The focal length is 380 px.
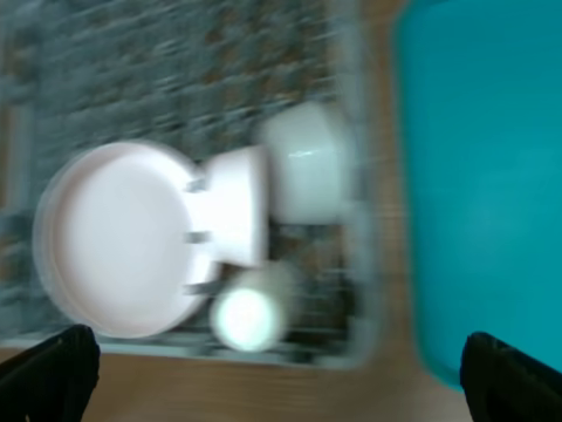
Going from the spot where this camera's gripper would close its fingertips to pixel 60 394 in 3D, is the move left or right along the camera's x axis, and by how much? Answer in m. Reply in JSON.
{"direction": "left", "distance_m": 0.046}

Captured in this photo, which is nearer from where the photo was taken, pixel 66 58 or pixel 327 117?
pixel 327 117

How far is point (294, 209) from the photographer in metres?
0.332

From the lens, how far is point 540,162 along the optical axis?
361 mm

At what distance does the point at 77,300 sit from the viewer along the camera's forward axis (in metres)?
0.408

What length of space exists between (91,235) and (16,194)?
0.194 meters

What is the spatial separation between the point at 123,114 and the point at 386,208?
0.368 meters

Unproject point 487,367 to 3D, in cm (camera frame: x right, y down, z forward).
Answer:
(4.6, 3.5, 8.4)

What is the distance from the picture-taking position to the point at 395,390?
15.14 inches

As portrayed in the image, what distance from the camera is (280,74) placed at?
0.450 meters

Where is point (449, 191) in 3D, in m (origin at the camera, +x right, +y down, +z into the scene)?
(0.171, -0.020, 0.387)

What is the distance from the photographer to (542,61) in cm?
37.0

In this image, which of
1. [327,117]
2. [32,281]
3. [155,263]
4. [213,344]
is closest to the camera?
[327,117]

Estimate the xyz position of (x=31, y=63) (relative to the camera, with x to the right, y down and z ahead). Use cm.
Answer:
(-37.1, -21.8, 55.9)

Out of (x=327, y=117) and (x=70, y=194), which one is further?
(x=70, y=194)

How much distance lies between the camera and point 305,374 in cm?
41.8

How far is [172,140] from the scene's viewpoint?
0.486 m

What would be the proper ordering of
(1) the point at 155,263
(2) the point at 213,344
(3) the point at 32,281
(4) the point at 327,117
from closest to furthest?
(4) the point at 327,117
(2) the point at 213,344
(1) the point at 155,263
(3) the point at 32,281

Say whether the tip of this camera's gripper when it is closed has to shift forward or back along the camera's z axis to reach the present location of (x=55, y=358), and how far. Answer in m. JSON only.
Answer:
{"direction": "back", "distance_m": 0.017}

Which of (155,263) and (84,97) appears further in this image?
(84,97)

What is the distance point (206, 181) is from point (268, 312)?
13.1 centimetres

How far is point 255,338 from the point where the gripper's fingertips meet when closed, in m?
0.242

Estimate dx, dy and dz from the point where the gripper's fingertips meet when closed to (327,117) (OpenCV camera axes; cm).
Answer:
(4.0, -11.3, 22.7)

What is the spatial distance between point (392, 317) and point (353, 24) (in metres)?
0.303

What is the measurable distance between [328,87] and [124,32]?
31.0 cm

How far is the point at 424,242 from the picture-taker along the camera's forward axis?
1.273 feet

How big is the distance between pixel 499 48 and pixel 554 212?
173 mm
